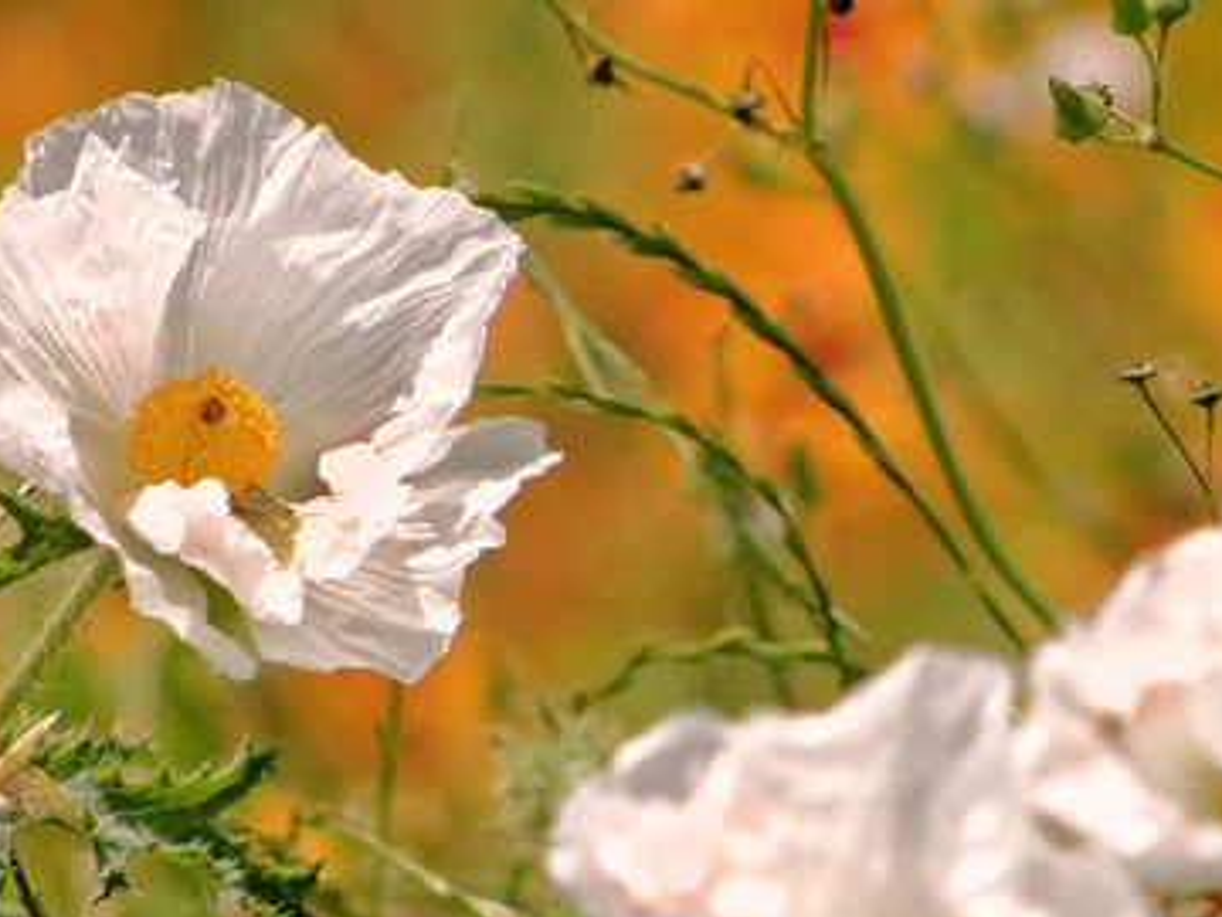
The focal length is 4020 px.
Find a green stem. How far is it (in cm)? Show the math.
Pixel: (921, 382)
Edges: (812, 140), (1043, 623)
Size in pixels = sqrt((1043 - 812)**2 + (623 - 140)**2) = 535 px
Actual size ~ 8.2 cm
Distance = focal length * actual size / size in pixels = 4020 * 8.2 / 535 = 61.6 cm
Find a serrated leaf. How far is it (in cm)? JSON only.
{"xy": [181, 830], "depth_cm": 53.3}
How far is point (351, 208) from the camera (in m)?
0.545
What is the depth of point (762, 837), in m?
0.445
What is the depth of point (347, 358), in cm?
54.5
